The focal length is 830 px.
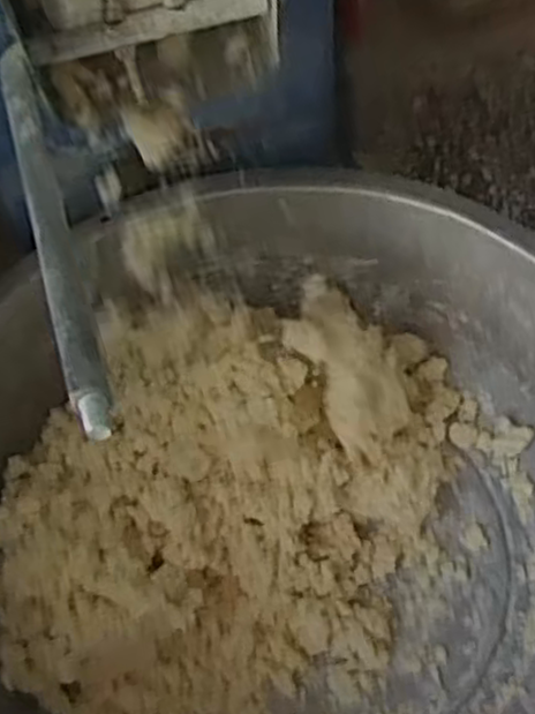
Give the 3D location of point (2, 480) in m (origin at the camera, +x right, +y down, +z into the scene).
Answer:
(-0.183, 0.091, 0.600)

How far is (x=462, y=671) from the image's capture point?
576mm

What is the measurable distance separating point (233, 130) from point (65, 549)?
31.5cm

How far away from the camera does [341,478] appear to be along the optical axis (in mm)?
590

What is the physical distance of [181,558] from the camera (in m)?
0.56

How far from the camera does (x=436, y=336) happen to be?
26.85 inches

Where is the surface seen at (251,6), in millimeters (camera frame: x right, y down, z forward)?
(-5, -162, 430)

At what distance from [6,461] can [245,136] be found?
29.1 centimetres

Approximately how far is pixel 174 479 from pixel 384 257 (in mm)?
240

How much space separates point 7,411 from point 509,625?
1.294 ft

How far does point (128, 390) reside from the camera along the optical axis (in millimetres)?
617

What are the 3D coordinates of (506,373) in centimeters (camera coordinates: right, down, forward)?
(19.5, 1.6, 66.3)

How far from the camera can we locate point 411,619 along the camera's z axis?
60.4 centimetres

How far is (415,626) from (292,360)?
0.22m

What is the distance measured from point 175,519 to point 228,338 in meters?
0.13

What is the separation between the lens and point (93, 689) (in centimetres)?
56.8

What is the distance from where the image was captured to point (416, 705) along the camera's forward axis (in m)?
0.57

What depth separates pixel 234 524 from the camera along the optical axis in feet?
1.89
